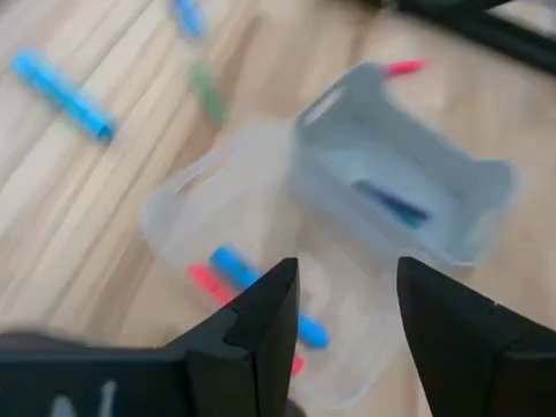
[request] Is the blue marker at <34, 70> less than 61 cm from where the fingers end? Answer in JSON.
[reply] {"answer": true}
